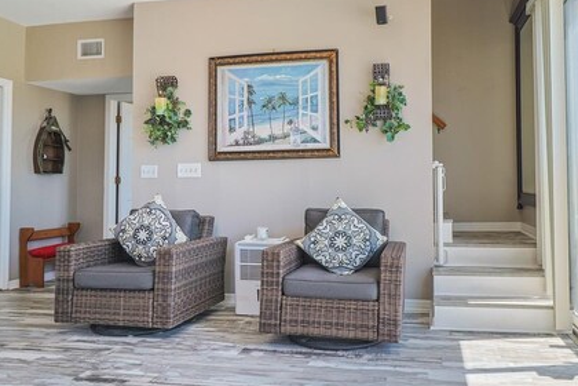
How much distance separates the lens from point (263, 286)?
9.58 ft

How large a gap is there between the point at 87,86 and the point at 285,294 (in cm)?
386

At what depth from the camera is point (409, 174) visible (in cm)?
361

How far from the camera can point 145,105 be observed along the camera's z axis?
436cm

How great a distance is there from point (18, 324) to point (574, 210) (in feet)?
14.3

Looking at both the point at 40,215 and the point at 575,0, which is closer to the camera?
the point at 575,0

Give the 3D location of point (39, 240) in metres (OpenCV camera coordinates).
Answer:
(-2.77, 0.52, 5.31)

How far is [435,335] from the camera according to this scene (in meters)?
3.04

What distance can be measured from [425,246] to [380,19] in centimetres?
196

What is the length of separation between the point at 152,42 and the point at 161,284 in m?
2.43

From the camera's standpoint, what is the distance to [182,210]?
4.09 metres

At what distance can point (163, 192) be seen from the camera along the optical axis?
171 inches

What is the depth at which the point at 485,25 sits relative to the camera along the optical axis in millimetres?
4761

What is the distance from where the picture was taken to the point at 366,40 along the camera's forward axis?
3678mm

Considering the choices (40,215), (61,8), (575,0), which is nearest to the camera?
(575,0)

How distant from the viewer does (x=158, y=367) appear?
276 cm

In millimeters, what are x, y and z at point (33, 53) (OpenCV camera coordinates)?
(-2813, -1575, 5182)

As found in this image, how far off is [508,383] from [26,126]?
17.7 ft

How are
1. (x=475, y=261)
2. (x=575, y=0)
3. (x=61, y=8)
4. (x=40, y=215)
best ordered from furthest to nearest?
(x=40, y=215)
(x=61, y=8)
(x=475, y=261)
(x=575, y=0)

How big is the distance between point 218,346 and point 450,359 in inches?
60.4

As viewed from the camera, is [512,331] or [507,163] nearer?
[512,331]

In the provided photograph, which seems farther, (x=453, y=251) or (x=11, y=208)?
(x=11, y=208)

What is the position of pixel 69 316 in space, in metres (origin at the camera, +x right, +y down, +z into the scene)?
(-1.55, 0.88, 3.38)
